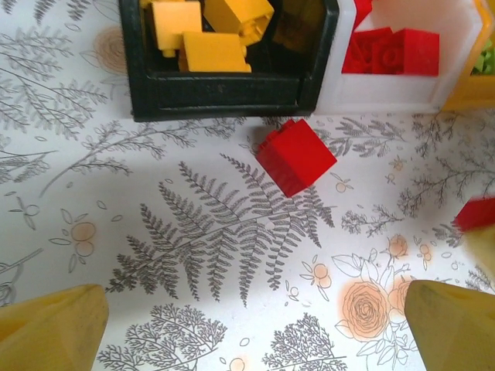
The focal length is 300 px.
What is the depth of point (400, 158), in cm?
26.1
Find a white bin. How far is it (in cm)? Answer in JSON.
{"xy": [387, 91], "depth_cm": 22.0}
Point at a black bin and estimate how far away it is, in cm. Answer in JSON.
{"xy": [225, 91], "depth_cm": 18.3}
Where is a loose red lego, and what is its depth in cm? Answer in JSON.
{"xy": [297, 157], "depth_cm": 19.5}
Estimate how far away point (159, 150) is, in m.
0.20
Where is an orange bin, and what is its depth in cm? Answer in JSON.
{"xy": [468, 93], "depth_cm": 24.6}
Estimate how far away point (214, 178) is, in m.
0.21
